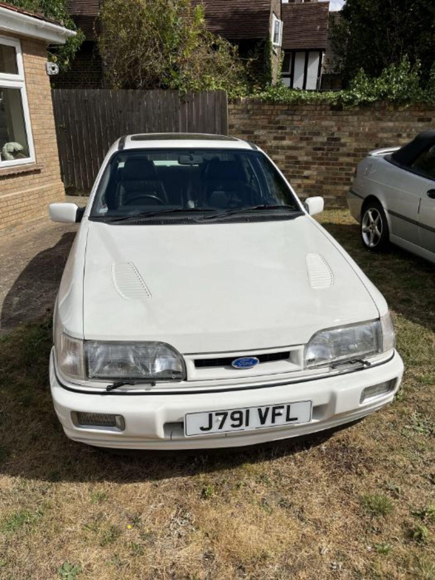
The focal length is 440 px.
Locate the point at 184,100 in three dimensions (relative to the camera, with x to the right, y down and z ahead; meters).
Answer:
(-0.65, -3.68, 8.54)

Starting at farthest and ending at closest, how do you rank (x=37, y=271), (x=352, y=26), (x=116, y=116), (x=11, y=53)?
(x=352, y=26) > (x=116, y=116) > (x=11, y=53) > (x=37, y=271)

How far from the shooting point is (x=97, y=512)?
212cm

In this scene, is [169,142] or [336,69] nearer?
[169,142]

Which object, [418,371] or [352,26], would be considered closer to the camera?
[418,371]

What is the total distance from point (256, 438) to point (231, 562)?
1.72ft

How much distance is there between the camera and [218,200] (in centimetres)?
328

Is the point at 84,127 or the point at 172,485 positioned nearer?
the point at 172,485

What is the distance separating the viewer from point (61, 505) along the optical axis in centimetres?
215

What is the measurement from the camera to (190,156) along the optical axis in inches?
140

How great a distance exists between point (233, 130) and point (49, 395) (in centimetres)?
700

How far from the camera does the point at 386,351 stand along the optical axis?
2209 mm

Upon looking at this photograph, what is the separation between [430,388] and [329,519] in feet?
4.64

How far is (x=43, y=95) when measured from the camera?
7.56 m

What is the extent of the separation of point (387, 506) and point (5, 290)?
4.14m

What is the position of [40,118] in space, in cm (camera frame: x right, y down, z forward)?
(-303, -294, 751)

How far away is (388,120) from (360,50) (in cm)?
731

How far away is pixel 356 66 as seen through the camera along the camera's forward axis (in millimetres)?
14133

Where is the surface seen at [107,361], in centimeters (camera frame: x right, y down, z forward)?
(-49, 32, 195)

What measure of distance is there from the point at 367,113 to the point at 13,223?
640 cm

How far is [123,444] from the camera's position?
79.3 inches

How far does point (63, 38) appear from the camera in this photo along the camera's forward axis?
7.61m

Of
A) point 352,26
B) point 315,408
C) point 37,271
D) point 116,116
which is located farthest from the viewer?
point 352,26
